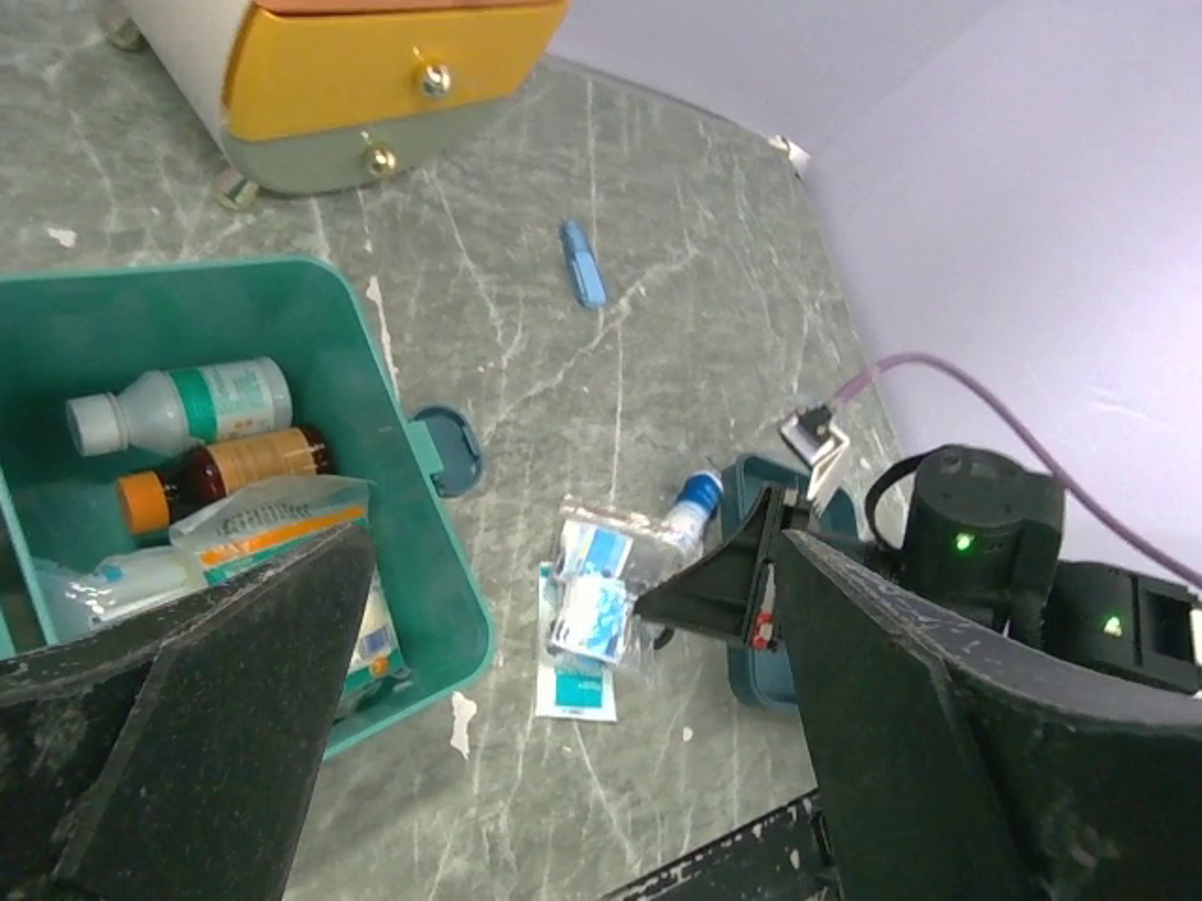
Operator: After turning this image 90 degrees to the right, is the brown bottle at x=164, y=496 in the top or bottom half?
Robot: Top.
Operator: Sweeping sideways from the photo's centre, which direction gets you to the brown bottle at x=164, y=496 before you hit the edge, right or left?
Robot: Left.
